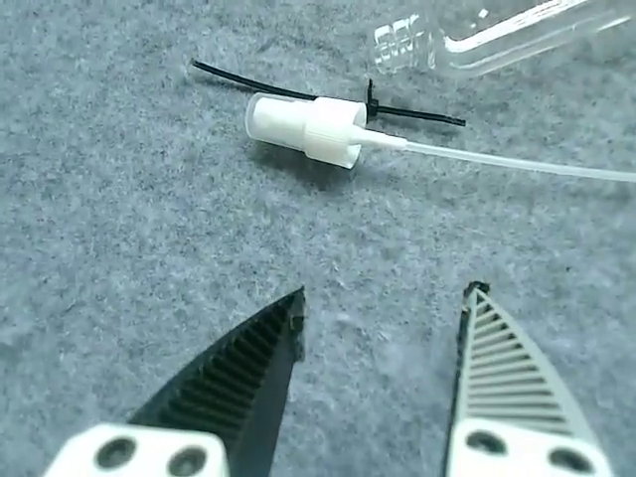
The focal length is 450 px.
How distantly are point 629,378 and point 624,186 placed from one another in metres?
0.06

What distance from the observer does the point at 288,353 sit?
0.12 m

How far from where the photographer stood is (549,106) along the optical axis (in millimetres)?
162

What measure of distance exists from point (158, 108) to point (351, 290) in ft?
0.35

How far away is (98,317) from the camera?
0.554 ft

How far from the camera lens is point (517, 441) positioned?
0.07 meters

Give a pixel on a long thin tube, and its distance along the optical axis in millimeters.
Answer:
[516, 162], 159 millimeters

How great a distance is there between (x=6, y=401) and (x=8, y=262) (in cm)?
5.3

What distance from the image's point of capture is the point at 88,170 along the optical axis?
181 mm

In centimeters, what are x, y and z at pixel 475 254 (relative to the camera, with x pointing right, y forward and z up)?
(5.4, 15.5, -0.6)

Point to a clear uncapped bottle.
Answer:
(476, 31)

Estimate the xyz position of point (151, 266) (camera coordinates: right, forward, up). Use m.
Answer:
(-0.063, 0.170, -0.011)

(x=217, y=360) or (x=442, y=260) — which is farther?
(x=442, y=260)

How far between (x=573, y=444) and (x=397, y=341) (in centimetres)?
8.1

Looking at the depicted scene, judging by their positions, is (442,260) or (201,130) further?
(201,130)

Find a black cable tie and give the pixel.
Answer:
(298, 94)

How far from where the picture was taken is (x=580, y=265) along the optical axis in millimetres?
150

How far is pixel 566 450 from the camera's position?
72 millimetres

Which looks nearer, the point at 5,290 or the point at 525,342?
the point at 525,342

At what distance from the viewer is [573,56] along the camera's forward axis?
0.539 feet
